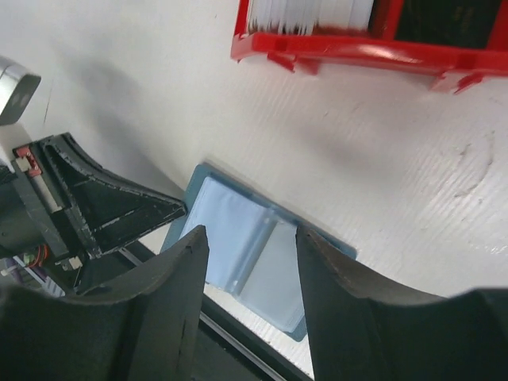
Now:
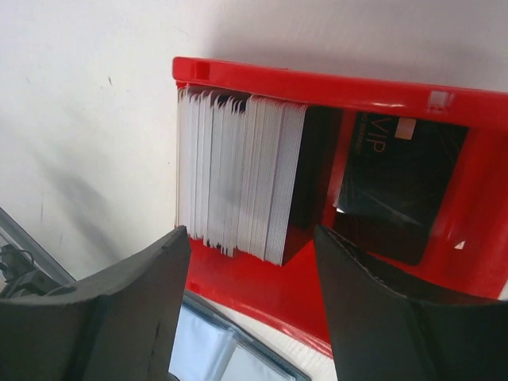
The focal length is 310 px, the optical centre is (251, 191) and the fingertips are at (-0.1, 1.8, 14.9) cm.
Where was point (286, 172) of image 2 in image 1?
out of view
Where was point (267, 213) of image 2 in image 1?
out of view
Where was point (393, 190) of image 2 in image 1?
out of view
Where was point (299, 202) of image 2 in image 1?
out of view
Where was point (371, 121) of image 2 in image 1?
out of view
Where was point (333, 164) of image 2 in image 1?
out of view
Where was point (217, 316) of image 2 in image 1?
[257, 195]
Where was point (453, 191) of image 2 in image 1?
out of view
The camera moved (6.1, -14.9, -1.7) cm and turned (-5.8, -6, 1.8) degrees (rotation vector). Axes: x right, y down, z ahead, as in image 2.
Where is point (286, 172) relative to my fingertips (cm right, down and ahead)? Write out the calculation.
In image 1: out of view, so can't triangulate
Depth by eye ≈ 14.8 cm
Right of the camera = (x - centre x) · depth / focal length = (286 - 251) · 14.8 / 310 = 1.7 cm
Down from the camera = (y - centre y) · depth / focal length = (172 - 191) · 14.8 / 310 = -0.9 cm
Offset = (right, down, depth) - fingertips = (1.7, -0.9, 14.8) - (-0.1, 1.8, 14.9) = (1.8, -2.7, -0.1) cm
Between the fingers? no
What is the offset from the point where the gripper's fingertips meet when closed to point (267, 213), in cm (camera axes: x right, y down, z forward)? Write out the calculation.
In image 1: out of view, so can't triangulate
Depth by eye ≈ 16.0 cm
Right of the camera = (x - centre x) · depth / focal length = (267 - 251) · 16.0 / 310 = 0.8 cm
Down from the camera = (y - centre y) · depth / focal length = (213 - 191) · 16.0 / 310 = 1.1 cm
Offset = (right, down, depth) - fingertips = (0.8, 1.1, 16.0) - (-0.1, 1.8, 14.9) = (0.9, -0.7, 1.1) cm
Between the fingers? maybe
